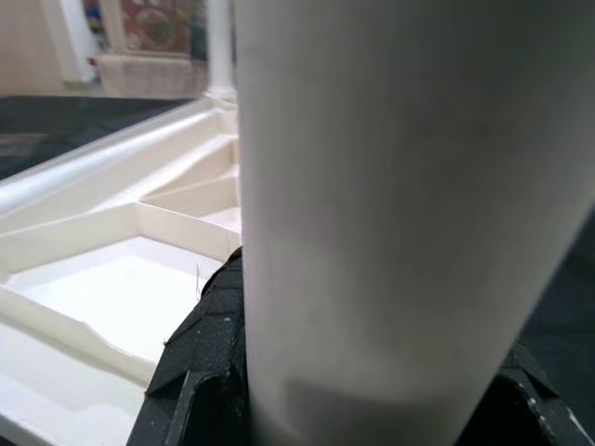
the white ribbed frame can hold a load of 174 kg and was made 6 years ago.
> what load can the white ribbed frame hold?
it can hold 174 kg.
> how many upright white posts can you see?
two of them
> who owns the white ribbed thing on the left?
i can't tell who owns it from a photo.
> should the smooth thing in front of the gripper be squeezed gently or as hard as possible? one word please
gently
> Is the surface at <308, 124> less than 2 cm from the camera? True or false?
false
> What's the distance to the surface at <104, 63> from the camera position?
about 76.6 cm
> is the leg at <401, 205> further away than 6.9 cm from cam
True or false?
false
